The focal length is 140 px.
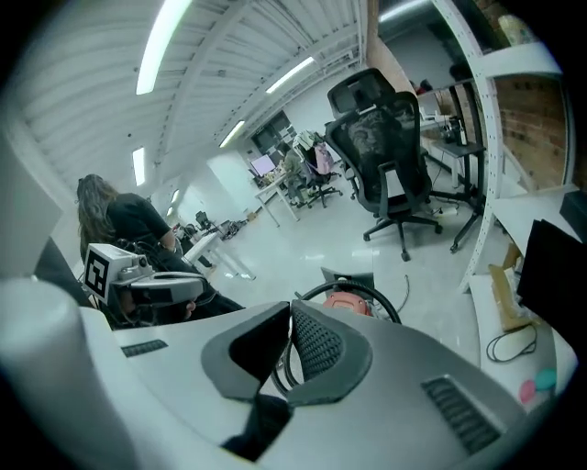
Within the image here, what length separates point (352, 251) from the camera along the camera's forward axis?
125.8 centimetres

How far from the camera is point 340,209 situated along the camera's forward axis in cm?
197.6

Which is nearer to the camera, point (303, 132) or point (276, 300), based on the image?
point (276, 300)

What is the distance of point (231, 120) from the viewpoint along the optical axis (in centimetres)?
324.5

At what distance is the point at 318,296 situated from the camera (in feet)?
3.511

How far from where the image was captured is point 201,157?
140.34 inches

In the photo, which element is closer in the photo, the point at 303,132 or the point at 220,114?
the point at 303,132

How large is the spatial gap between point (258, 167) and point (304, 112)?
3.131m

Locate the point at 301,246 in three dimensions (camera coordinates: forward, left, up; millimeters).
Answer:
(1790, -140, -171)

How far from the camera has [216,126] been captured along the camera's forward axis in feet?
9.989

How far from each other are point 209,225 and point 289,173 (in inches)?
167.45

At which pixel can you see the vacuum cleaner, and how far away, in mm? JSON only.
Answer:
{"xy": [348, 302], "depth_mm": 481}

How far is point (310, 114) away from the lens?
3670mm

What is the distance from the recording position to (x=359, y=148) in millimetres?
663

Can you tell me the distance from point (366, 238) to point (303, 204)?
74.93 inches

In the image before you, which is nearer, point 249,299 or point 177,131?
point 249,299

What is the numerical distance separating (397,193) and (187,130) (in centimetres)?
400.6

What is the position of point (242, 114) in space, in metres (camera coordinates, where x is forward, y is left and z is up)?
(3.083, 1.341, 3.338)
